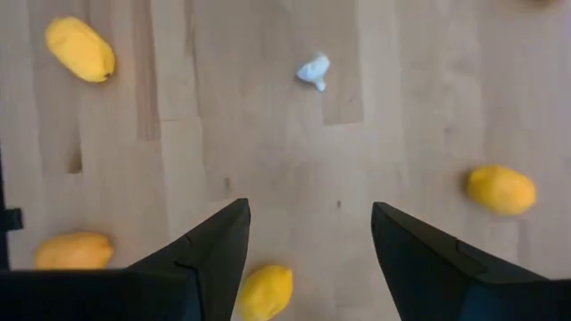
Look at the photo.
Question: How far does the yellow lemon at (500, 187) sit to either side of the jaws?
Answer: 8.2 inches right

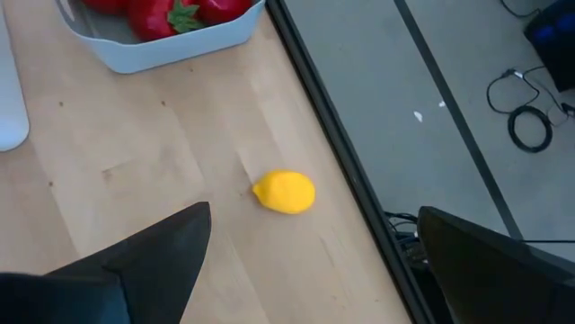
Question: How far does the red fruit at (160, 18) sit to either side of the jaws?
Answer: 5.5 inches left

